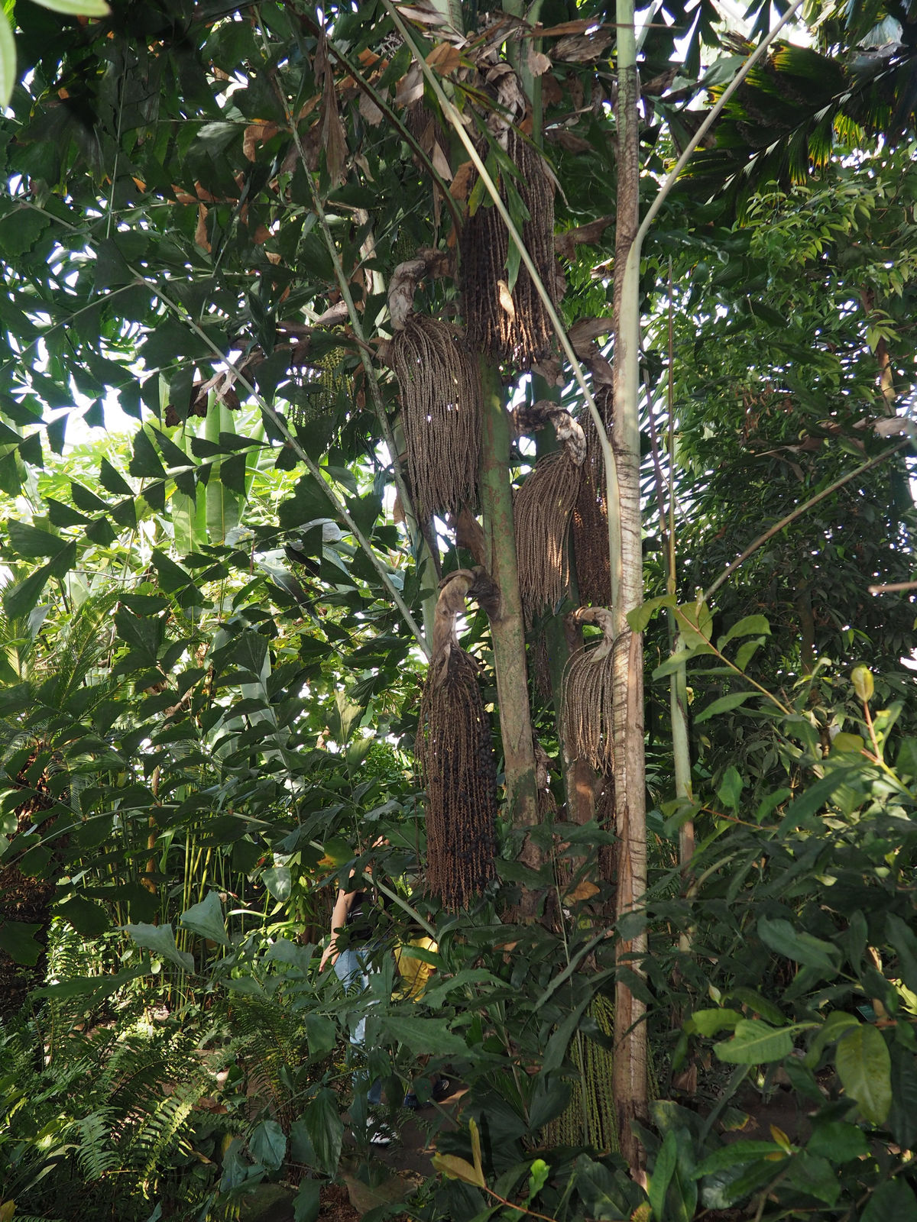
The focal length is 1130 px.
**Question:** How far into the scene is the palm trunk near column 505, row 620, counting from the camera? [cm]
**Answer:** 484.3 cm

